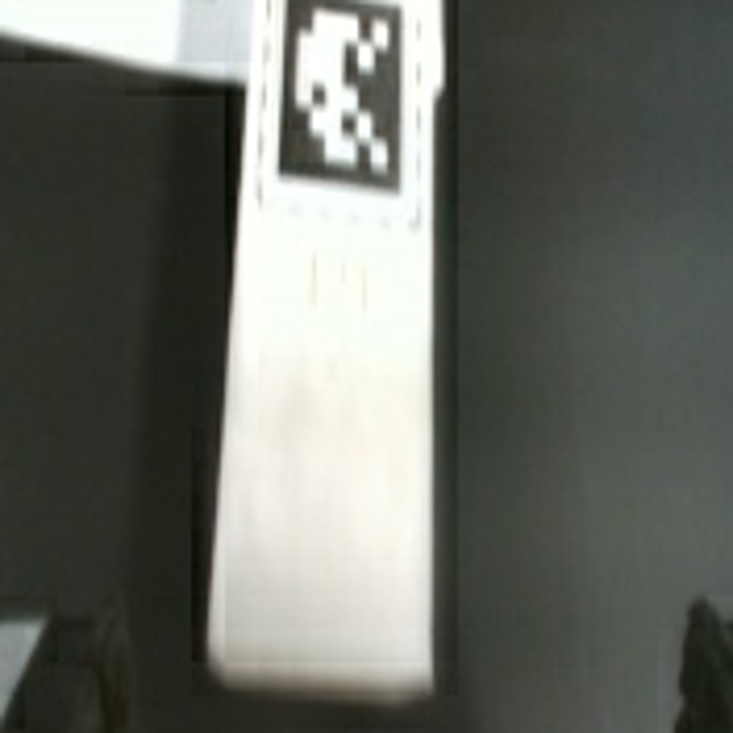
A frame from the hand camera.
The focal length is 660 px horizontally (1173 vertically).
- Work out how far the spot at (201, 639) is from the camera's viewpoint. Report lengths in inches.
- about 4.6 in
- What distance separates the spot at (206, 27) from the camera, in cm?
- about 13.8 cm
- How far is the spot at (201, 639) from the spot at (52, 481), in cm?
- about 3.2 cm
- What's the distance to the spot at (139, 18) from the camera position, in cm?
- about 13.6 cm
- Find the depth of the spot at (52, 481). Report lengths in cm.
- about 11.9 cm
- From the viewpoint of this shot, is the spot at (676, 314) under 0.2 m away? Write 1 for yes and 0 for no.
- 1
